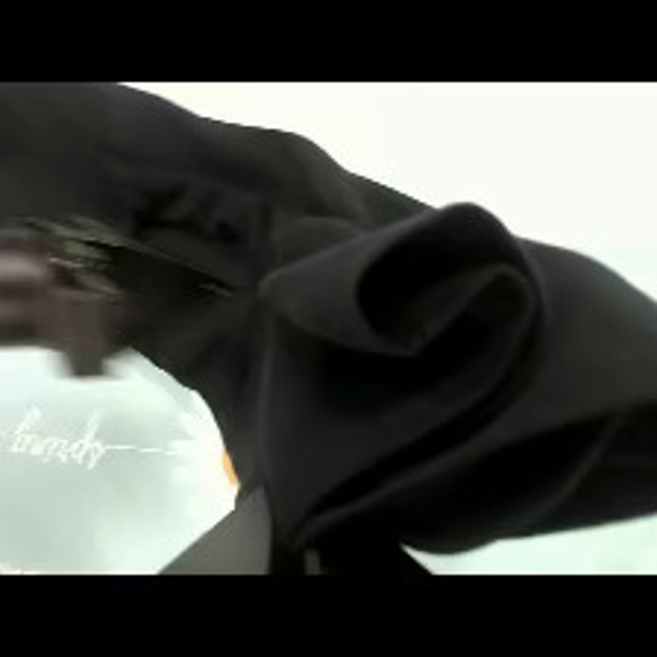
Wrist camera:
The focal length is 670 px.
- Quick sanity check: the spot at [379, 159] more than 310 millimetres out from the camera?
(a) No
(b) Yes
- (b)
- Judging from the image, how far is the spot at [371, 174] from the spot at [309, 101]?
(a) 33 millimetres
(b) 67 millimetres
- (b)
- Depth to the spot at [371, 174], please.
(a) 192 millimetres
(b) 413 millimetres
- (b)
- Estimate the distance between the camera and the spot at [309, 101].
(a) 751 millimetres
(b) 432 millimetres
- (b)
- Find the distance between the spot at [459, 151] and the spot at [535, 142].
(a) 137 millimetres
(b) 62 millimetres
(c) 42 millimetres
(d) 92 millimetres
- (c)
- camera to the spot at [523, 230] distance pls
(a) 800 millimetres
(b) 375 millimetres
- (b)
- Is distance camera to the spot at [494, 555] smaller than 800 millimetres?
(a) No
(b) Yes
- (b)
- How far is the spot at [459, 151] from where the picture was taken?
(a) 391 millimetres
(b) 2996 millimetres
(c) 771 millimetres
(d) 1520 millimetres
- (a)
